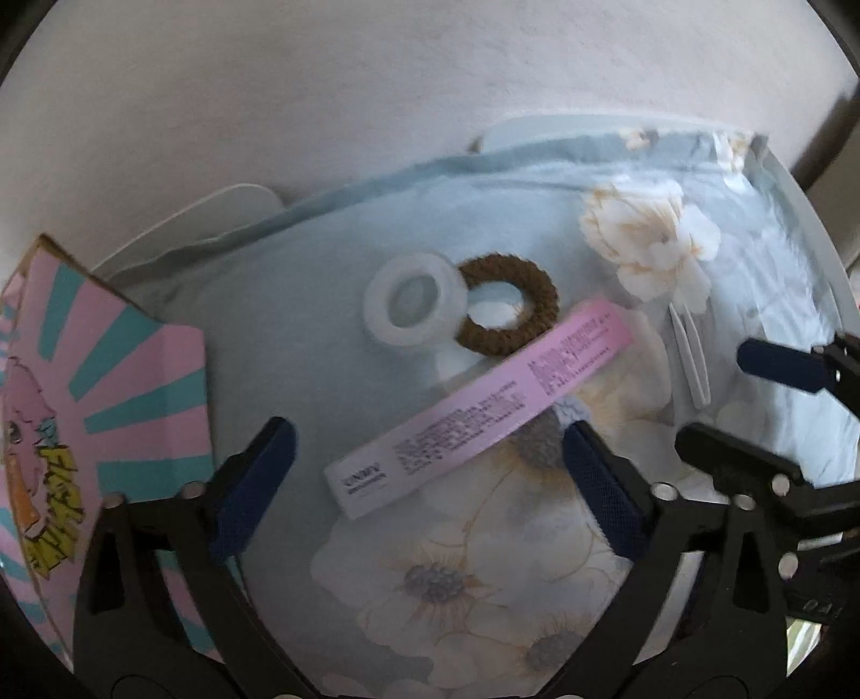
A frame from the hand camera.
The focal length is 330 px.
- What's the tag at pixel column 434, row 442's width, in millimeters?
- 25 mm
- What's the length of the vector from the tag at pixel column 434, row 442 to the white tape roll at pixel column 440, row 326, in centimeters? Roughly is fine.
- 5 cm
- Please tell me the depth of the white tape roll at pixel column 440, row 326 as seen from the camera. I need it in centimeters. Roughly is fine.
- 14 cm
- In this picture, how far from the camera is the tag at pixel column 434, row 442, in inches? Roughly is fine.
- 5 in
